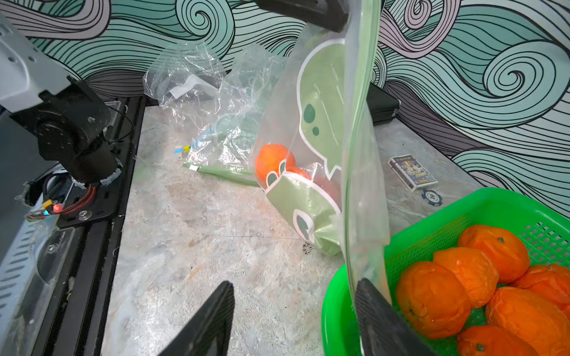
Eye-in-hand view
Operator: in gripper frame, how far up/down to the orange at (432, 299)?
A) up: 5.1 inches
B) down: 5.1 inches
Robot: B
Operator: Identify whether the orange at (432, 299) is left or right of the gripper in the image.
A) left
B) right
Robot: B
